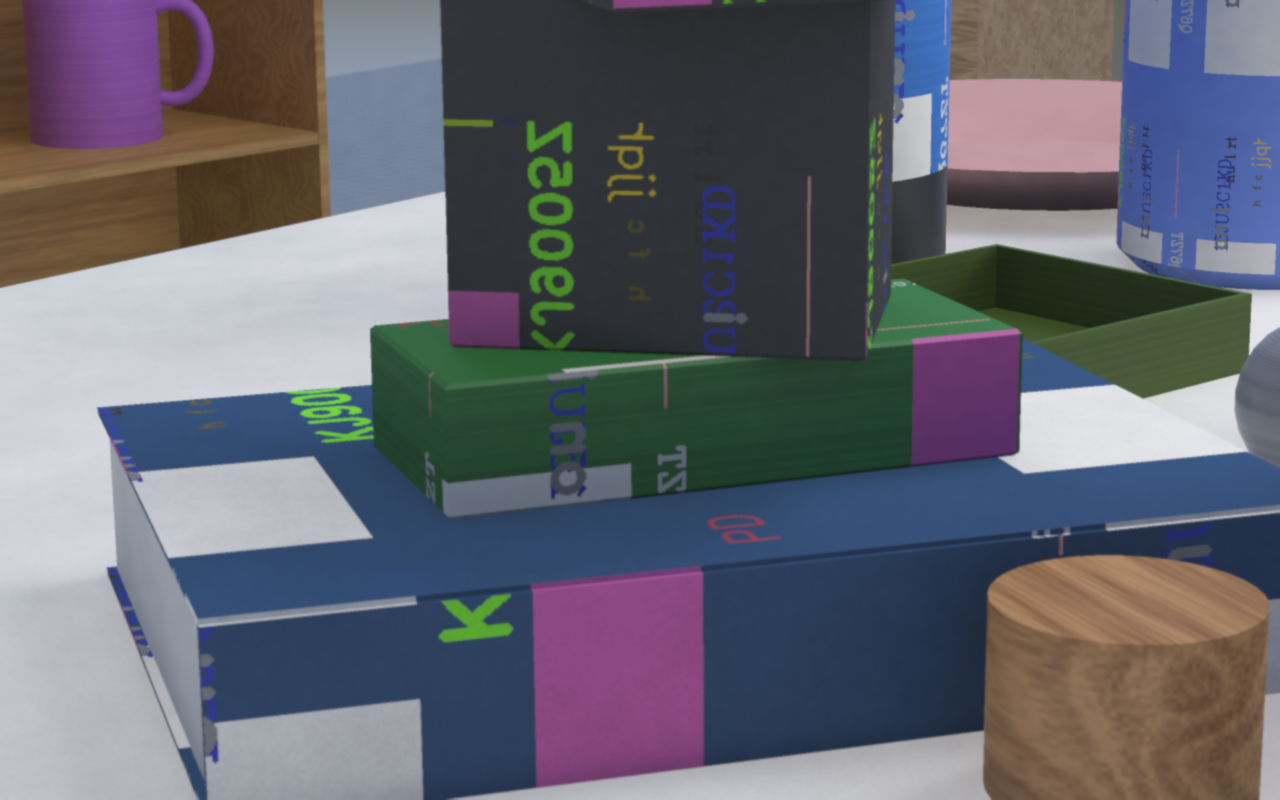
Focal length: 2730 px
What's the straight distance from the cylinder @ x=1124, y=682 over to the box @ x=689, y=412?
4.0 in
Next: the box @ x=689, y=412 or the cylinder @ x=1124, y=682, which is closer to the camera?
The cylinder
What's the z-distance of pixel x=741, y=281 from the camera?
18.8 in
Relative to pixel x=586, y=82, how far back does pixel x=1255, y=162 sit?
12.6 in
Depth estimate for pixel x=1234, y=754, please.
16.7 in
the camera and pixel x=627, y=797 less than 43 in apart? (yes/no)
Yes
